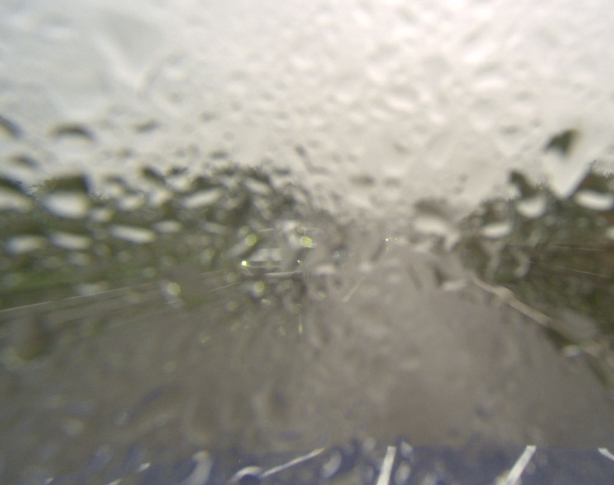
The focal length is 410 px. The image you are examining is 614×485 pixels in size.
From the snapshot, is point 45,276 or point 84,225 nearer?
point 45,276

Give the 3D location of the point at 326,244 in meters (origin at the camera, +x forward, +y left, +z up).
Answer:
(16.20, -0.95, -0.08)

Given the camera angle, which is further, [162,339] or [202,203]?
[202,203]

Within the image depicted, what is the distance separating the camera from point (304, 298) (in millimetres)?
11709

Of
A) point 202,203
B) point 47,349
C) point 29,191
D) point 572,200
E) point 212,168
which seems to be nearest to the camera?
point 47,349

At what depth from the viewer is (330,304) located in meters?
8.51

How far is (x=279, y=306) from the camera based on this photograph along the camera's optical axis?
11.8 meters

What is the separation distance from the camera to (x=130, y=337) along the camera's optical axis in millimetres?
7973

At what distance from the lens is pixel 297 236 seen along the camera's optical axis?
13710 mm

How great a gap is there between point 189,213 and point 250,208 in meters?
14.0

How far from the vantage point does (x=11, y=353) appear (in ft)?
25.2

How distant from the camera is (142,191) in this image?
43.8 meters

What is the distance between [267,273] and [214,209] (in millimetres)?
38599

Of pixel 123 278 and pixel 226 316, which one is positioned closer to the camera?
pixel 226 316

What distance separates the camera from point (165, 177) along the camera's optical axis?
4338 cm

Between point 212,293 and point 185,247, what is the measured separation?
23.0 meters

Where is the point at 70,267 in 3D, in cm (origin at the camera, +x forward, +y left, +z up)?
(2387, 1142, -124)

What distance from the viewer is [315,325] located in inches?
314

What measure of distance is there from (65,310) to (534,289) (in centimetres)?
1265

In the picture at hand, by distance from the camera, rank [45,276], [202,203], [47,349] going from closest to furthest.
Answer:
[47,349]
[45,276]
[202,203]

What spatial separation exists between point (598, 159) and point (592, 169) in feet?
6.57

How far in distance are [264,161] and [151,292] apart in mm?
56981

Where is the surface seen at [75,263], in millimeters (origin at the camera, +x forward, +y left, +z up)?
(24305, 11435, -1096)
